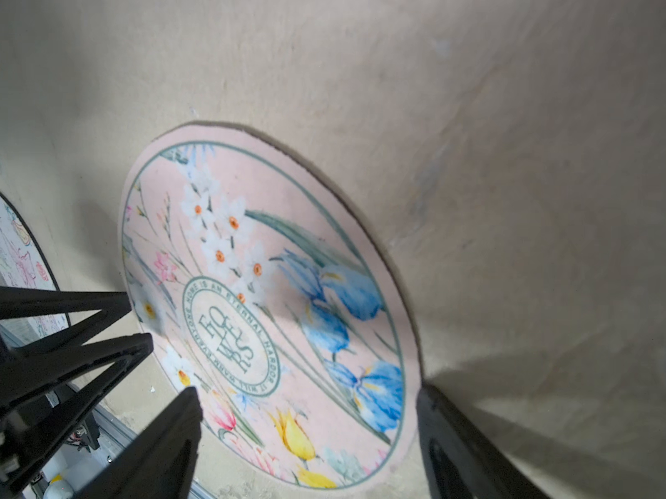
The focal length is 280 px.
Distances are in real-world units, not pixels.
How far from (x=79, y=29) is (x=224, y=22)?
0.274 ft

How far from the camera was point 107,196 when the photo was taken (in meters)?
0.14

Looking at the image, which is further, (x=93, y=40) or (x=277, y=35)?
(x=93, y=40)

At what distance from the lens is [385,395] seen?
0.344 ft

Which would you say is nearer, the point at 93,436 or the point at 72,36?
the point at 72,36

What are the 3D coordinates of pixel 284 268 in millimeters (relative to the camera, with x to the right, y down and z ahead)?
(-19, 7, 105)

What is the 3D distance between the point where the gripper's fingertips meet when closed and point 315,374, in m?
0.02

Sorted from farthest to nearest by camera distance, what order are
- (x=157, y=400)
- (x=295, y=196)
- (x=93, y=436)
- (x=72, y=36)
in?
(x=93, y=436) → (x=157, y=400) → (x=72, y=36) → (x=295, y=196)

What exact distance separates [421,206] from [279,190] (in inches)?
1.82

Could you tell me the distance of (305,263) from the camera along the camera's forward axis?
0.328 feet

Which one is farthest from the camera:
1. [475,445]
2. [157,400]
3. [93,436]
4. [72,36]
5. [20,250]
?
[93,436]

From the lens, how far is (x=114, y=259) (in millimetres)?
163

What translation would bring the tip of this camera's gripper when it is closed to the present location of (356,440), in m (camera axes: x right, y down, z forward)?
(0.017, 0.025, 0.025)

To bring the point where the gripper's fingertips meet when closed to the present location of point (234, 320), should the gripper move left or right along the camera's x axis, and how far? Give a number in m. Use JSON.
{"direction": "left", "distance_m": 0.039}

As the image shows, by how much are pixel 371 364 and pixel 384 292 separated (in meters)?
0.03

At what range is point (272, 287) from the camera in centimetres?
11.1

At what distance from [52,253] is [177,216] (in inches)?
7.00

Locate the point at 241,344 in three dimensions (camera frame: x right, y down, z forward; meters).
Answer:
(-0.045, 0.044, 0.134)

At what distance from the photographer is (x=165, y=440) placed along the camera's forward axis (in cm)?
7.0

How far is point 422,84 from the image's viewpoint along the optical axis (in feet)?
0.22

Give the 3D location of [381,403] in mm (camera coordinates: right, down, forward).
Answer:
(17, 54, 107)

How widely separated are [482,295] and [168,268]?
0.459ft

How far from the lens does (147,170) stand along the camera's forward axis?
12.1cm

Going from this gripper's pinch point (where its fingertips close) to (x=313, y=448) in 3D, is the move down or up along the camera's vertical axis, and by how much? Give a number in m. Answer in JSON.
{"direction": "down", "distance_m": 0.040}

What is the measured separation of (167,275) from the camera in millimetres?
142

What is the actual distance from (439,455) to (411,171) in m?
0.08

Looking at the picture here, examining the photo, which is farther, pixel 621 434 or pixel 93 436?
pixel 93 436
